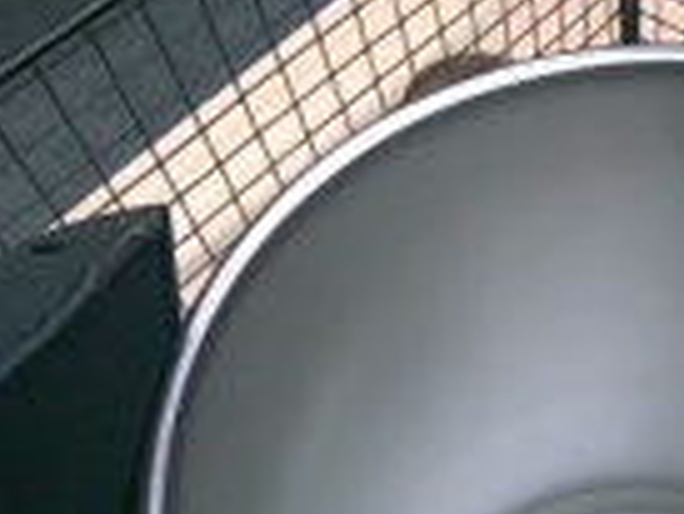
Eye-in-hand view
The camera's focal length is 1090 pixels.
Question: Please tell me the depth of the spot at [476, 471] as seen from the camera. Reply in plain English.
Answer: The spot at [476, 471] is at a depth of 11 cm.

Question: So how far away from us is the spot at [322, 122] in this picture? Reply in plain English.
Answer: From where the picture was taken, the spot at [322, 122] is about 42 cm away.

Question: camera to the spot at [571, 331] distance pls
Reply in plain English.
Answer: The spot at [571, 331] appears at a camera distance of 11 cm.

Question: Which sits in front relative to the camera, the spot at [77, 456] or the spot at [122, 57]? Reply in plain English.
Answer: Of the spot at [77, 456] and the spot at [122, 57], the camera is closer to the spot at [77, 456].

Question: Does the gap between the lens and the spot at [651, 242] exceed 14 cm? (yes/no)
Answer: No.

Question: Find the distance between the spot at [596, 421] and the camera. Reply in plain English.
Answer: The spot at [596, 421] sits 11 cm from the camera.

